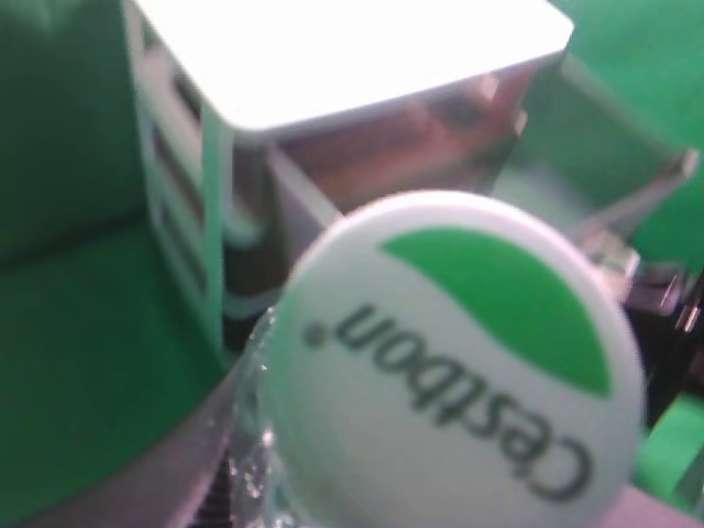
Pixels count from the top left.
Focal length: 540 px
What's the camera depth reading for the white-topped cabinet @ <331, 56>? A rough figure will do. Tell me briefly.
Close to 420 millimetres.

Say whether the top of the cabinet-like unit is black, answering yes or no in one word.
No

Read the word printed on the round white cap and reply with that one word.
Cestbon

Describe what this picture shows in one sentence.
A clear bottle with a white and green cap is close to the camera, with a blurry white-topped unit with an open drawer behind it on a green surface.

distance from the white-topped cabinet @ <331, 56> to the point at <259, 94>? A rough figure will do. Tell me briefly.
The distance is about 81 millimetres.

i need the depth for the point at <662, 129>
A rough figure will do. Tell me briefly.
Maybe 663 millimetres.

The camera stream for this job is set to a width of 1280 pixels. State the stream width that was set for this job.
1280 pixels

